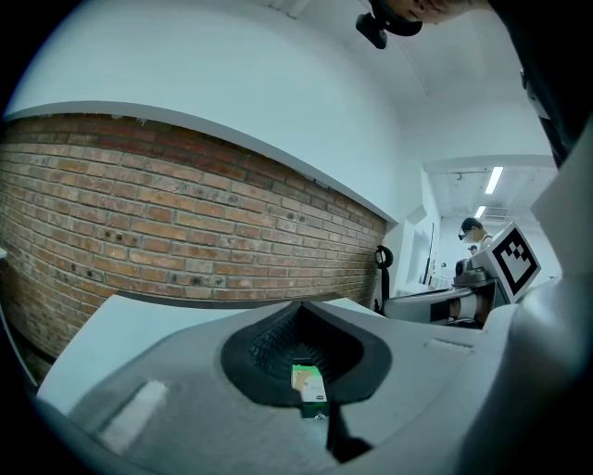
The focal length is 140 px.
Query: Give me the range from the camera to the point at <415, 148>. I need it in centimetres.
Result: 111
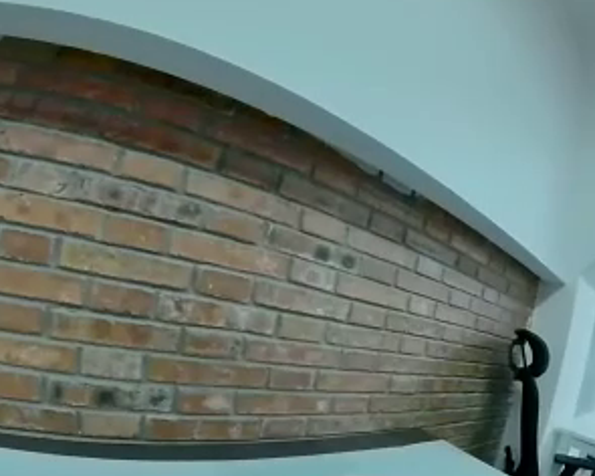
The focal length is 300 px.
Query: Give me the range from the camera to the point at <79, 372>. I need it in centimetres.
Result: 46
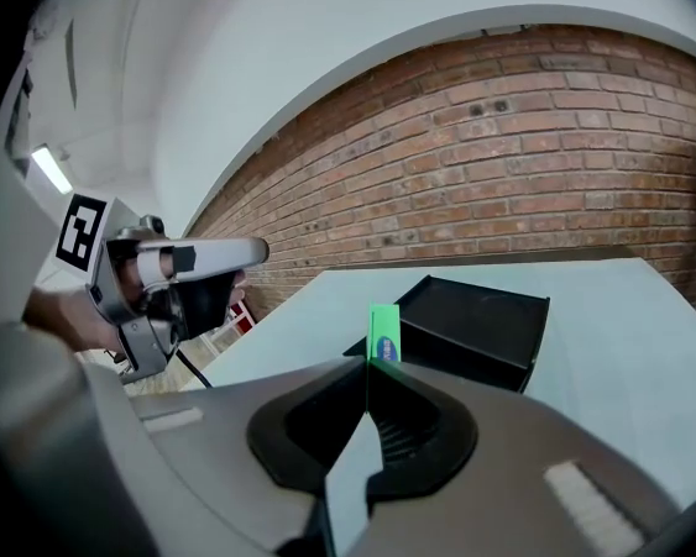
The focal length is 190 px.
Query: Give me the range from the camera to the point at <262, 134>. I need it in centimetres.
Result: 62
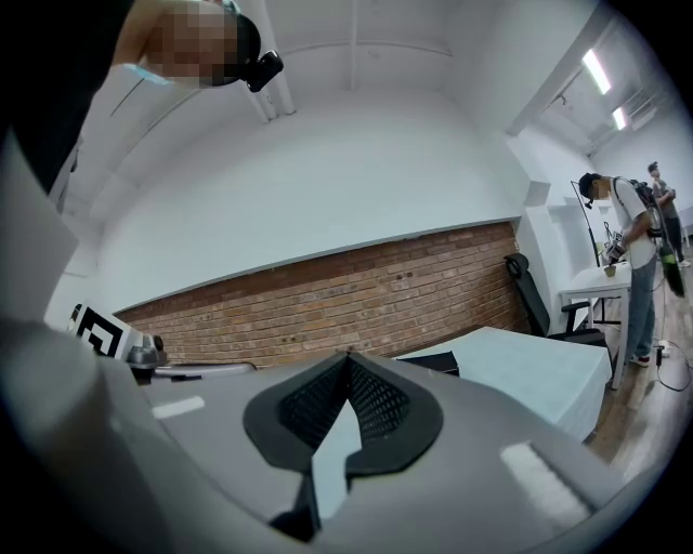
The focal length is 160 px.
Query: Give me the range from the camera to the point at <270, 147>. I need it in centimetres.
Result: 99
